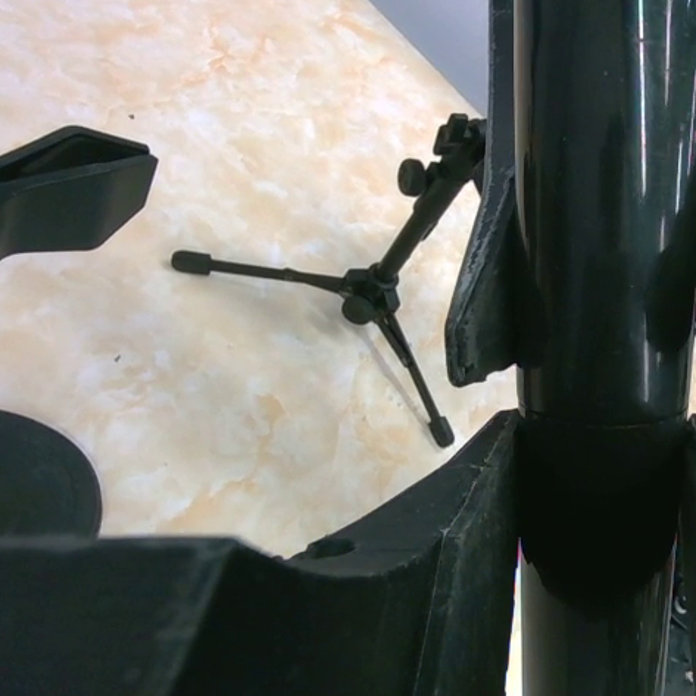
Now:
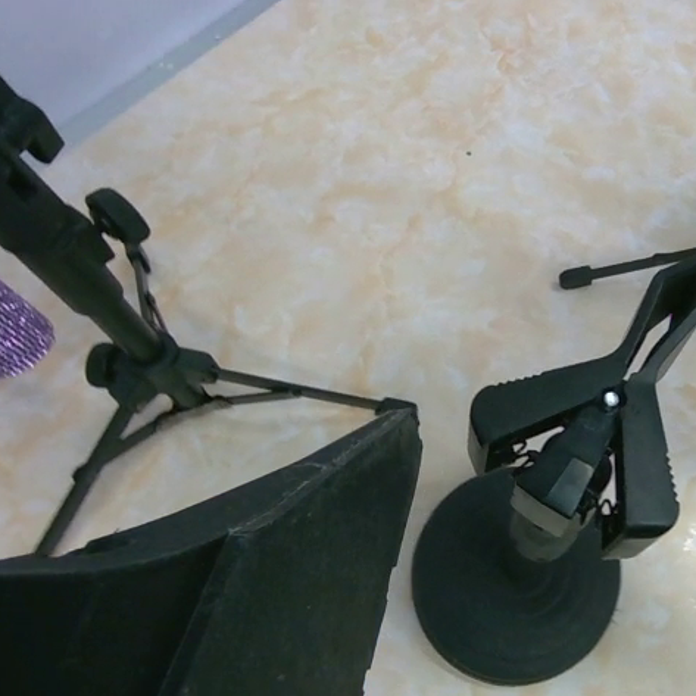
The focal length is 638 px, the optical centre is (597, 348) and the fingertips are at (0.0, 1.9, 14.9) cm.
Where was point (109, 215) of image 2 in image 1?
out of view
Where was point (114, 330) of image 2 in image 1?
out of view
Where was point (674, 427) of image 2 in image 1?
[236, 430]
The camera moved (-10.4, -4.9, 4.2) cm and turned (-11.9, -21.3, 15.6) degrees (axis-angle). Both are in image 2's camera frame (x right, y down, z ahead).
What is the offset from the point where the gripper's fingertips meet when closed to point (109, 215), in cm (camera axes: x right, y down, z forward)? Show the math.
Match in image 1: out of view, so can't triangulate
Depth ≈ 22.2 cm
Right of the camera ≈ -17.2 cm
Down from the camera ≈ -4.7 cm
From the fingertips = (right, down, depth) - fingertips = (-17.2, -4.7, 22.2) - (0.0, 1.9, 14.9) = (-17.2, -6.6, 7.3) cm
Would closing now pinch that exact spot? no
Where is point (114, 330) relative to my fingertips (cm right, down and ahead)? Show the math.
Match in image 1: out of view, so can't triangulate
Depth ≈ 25.6 cm
Right of the camera ≈ -19.7 cm
Down from the camera ≈ -0.8 cm
From the fingertips = (right, down, depth) - fingertips = (-19.7, -0.8, 25.6) - (0.0, 1.9, 14.9) = (-19.7, -2.7, 10.7) cm
Would closing now pinch that exact spot? no
